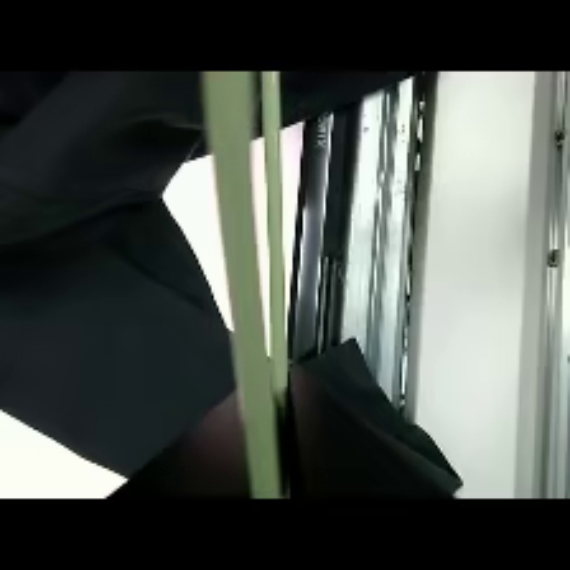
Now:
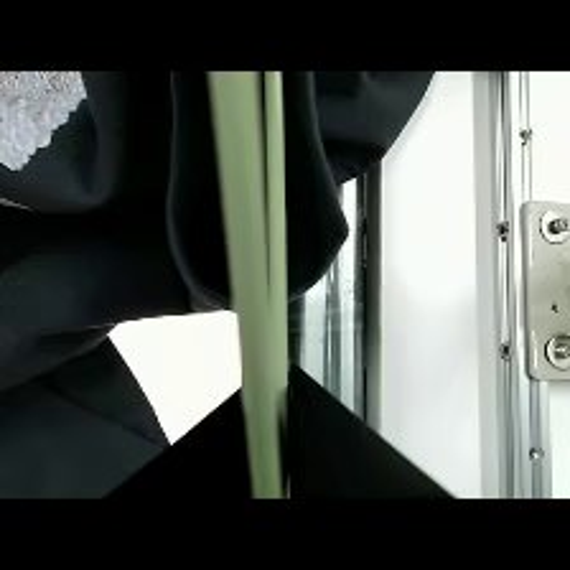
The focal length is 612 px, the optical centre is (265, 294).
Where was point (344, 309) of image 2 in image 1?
[392, 208]
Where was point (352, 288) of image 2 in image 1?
[401, 188]
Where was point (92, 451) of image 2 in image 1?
[151, 320]
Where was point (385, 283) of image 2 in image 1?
[434, 185]
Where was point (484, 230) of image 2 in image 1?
[540, 138]
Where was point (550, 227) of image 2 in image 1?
out of view
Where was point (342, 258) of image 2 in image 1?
[393, 158]
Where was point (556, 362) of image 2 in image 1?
out of view
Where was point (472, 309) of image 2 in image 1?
[521, 215]
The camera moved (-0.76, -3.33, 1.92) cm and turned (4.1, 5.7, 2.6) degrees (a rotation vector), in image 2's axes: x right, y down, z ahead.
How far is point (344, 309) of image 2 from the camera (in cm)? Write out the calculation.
In image 1: (392, 208)
Lens distortion: small
With the camera's turn undone = (392, 208) rotated by (-4.1, -5.7, -2.6) degrees = (326, 249)
Parallax in y = 249 - 309 = -60 px
Pixels from centre = 249 - 294 = -45 px
Depth = (focal length · move down - pixels from centre · move ahead) / parallax = (612 · (-3.33) - (-45) · 1.92) / (-60) = (-2037.96 - (-86.4)) / (-60) = -1951.56 / (-60) = 32.5 cm
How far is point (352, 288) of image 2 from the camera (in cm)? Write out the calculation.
In image 1: (401, 188)
Lens distortion: small
With the camera's turn undone = (401, 188) rotated by (-4.1, -5.7, -2.6) degrees = (333, 229)
Parallax in y = 229 - 288 = -59 px
Pixels from centre = 229 - 294 = -65 px
Depth = (focal length · move down - pixels from centre · move ahead) / parallax = (612 · (-3.33) - (-65) · 1.92) / (-59) = (-2037.96 - (-124.8)) / (-59) = -1913.16 / (-59) = 32.4 cm
